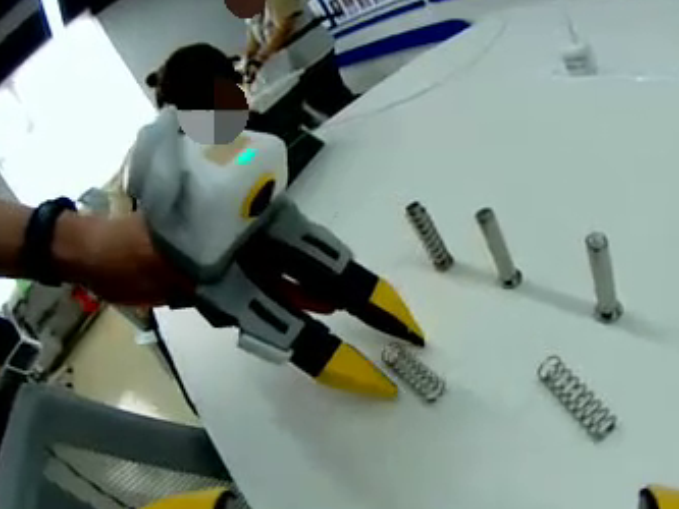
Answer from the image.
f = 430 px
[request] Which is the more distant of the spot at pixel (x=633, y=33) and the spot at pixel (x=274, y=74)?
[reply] spot at pixel (x=274, y=74)
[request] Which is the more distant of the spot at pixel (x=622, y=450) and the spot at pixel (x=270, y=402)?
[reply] spot at pixel (x=270, y=402)
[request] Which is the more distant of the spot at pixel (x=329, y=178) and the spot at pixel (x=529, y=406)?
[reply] spot at pixel (x=329, y=178)
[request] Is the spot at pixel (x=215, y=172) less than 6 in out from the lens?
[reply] no
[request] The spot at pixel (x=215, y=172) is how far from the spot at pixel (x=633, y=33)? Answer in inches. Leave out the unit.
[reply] 26.6
